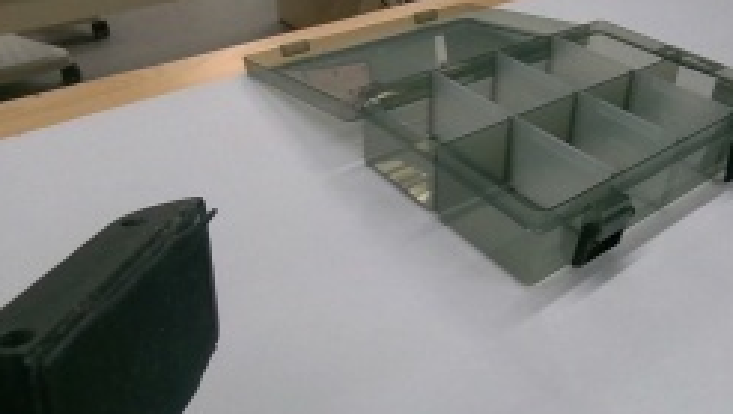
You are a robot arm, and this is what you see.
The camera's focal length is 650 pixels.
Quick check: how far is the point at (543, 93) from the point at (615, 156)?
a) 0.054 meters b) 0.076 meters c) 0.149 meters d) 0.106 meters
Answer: a)
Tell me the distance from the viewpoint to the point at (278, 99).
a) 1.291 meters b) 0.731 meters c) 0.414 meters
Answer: c)
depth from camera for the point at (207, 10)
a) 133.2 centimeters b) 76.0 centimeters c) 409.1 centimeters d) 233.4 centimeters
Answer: d)
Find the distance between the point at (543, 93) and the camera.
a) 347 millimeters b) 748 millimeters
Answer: a)
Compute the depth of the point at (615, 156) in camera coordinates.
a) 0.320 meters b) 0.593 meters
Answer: a)
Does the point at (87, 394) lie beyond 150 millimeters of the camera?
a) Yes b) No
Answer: b)
